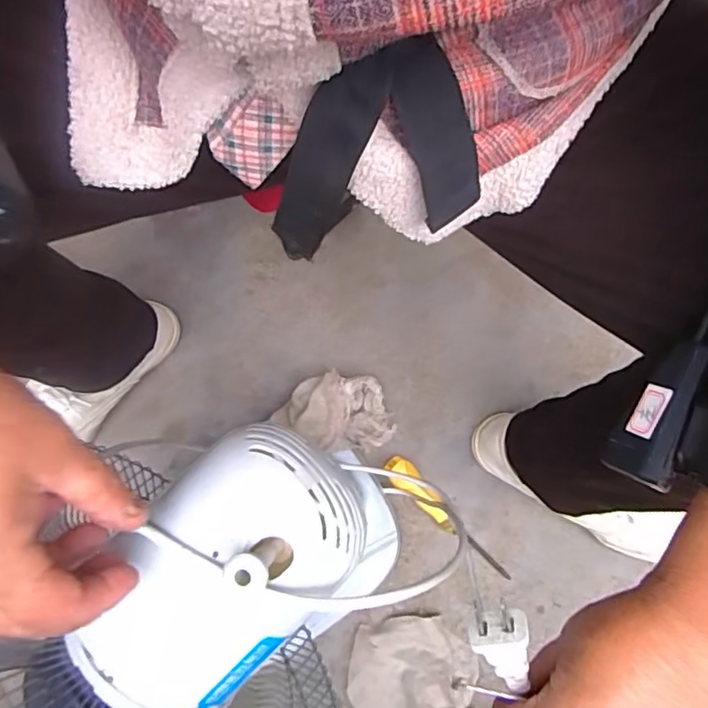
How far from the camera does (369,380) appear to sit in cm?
63.3

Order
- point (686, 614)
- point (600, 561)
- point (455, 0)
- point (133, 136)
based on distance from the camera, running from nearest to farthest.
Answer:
point (455, 0)
point (686, 614)
point (133, 136)
point (600, 561)

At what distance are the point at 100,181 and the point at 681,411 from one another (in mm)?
324

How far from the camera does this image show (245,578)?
25.7 centimetres

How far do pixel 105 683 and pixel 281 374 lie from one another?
0.425m

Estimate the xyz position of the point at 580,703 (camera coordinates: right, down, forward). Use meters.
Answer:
(0.094, 0.145, 0.241)

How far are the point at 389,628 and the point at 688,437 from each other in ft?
1.475

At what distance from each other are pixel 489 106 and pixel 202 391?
0.494 m

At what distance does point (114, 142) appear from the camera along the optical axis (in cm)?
32.3

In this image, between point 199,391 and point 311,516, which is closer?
point 311,516

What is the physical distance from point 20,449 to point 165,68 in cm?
19.0

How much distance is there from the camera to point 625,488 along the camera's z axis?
1.525 feet

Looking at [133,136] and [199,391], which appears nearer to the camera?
[133,136]

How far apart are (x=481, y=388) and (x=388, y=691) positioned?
346 millimetres

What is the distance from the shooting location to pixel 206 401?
2.220ft

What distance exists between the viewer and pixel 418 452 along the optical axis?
2.201 ft

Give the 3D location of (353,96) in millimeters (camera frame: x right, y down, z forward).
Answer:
(0, -111, 251)

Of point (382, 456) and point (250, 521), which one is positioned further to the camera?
point (382, 456)

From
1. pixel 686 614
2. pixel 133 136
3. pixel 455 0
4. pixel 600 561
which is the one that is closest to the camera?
pixel 455 0

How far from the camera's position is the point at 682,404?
0.890 feet

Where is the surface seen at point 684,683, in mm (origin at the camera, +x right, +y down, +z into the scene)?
(132, 131, 232)

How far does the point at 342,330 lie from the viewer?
0.695m

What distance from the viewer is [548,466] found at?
543 mm
